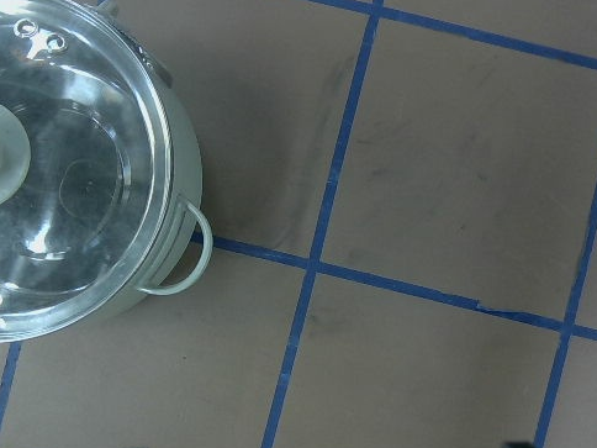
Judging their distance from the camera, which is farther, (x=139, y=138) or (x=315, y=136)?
(x=315, y=136)

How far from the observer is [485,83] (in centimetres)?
52.8

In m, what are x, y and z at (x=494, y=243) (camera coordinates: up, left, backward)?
(-0.018, -0.178, -0.523)

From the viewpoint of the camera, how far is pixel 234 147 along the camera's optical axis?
52.0cm

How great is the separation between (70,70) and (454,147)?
12.98 inches

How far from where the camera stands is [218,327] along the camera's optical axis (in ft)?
1.688

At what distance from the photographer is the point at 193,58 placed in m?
0.522

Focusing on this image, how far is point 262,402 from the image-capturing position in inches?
20.18

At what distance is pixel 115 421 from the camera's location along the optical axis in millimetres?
509

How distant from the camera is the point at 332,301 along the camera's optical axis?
0.518m

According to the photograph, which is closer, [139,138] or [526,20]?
[139,138]

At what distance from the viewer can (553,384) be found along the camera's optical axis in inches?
20.44

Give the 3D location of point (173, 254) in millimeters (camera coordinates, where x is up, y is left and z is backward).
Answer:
(-24, 97, -437)

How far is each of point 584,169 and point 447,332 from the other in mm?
194

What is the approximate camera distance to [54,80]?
422 mm

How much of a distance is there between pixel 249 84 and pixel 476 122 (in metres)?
0.209

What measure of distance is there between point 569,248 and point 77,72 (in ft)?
1.451

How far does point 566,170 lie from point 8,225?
0.476 m

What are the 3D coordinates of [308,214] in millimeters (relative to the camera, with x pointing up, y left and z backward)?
(9, -9, -520)

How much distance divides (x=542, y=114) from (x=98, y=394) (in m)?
0.478
